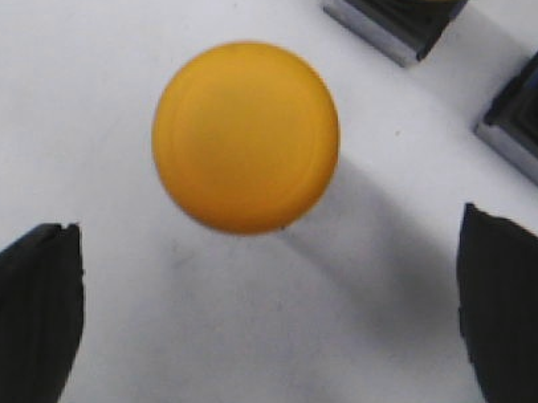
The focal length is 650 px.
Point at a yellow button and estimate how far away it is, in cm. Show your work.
Pixel: (247, 131)
Edge pixels: (245, 43), (245, 232)
Apparent size = 232 - 43 = 189 px
Physical size ~ 3.8 cm
Distance = focal length * physical size / apparent size = 650 * 3.8 / 189 = 13.1 cm
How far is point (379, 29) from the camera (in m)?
0.184
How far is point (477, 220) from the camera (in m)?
0.116
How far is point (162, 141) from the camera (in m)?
0.130
